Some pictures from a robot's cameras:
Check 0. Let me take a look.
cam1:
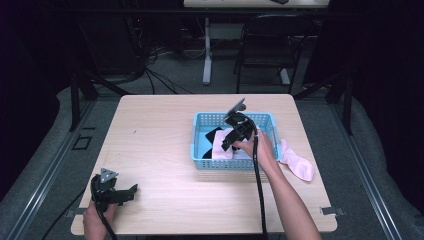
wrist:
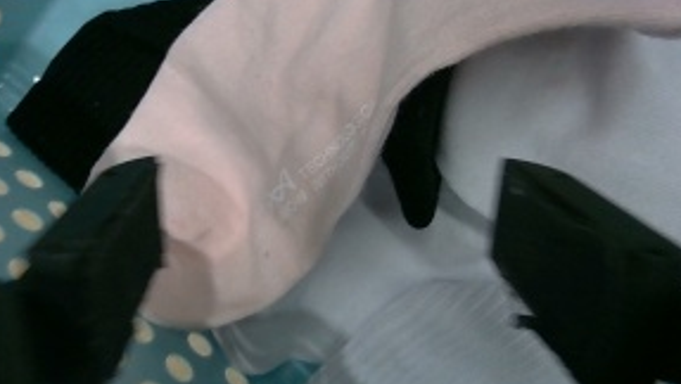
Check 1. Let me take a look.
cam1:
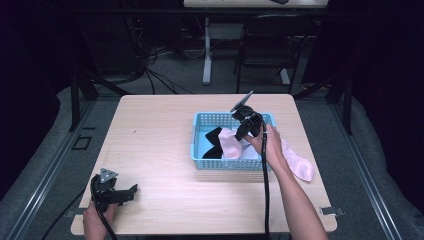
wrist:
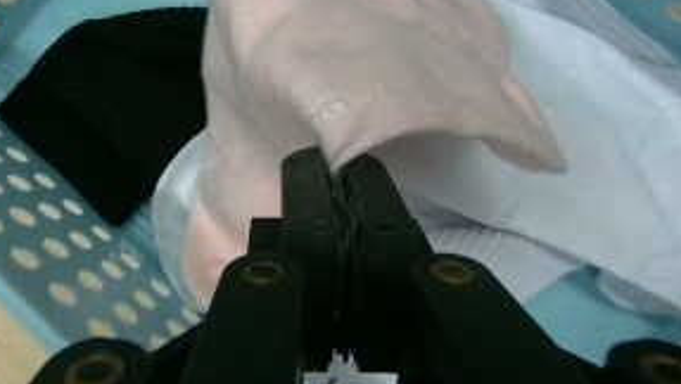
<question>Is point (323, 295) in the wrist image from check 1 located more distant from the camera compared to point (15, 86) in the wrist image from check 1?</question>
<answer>no</answer>
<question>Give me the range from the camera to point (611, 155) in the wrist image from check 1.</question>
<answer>about 18.4 centimetres</answer>
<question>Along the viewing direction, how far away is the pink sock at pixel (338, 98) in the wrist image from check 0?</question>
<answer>about 11.7 centimetres</answer>
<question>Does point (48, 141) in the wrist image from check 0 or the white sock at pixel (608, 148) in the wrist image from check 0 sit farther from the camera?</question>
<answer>point (48, 141) in the wrist image from check 0</answer>
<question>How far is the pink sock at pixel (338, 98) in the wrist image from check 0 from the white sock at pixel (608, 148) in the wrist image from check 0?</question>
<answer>about 6.7 centimetres</answer>
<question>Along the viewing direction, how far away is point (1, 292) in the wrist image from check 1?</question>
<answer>about 12.3 centimetres</answer>
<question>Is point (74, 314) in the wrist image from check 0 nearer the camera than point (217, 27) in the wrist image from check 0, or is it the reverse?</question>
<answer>point (74, 314) in the wrist image from check 0</answer>
